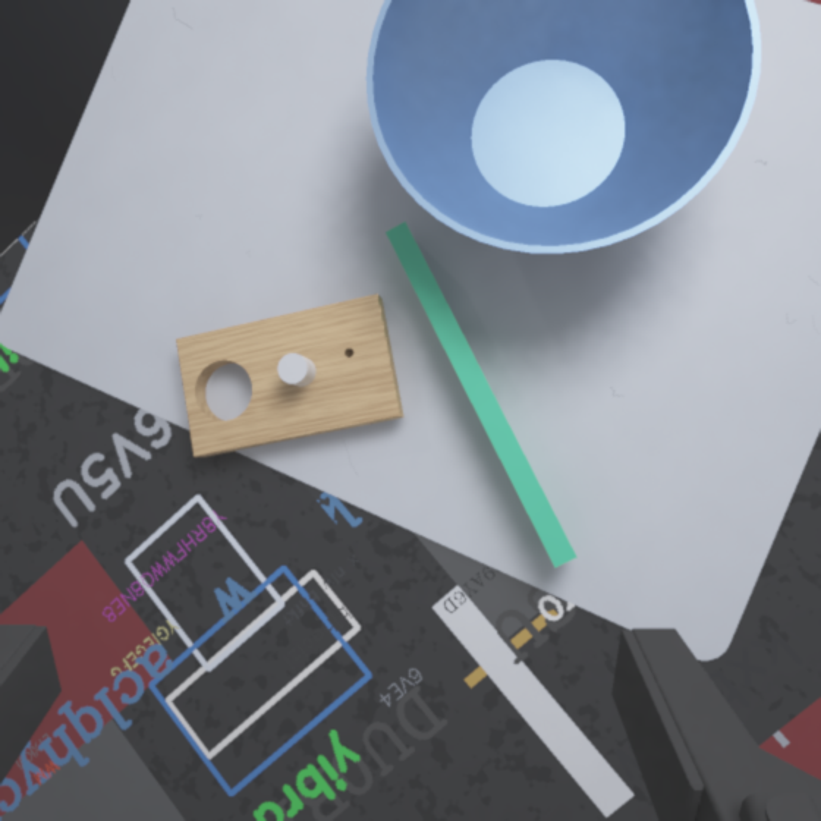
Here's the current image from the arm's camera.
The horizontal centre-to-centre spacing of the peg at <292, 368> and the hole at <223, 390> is 39 millimetres.
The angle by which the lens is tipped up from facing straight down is 9°.
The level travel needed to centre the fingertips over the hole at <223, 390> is 123 millimetres.
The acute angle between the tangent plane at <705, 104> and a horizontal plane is 58°.
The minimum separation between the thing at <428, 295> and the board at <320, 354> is 16 millimetres.
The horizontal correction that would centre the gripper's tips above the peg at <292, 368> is 96 millimetres.
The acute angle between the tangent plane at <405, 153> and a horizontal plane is 62°.
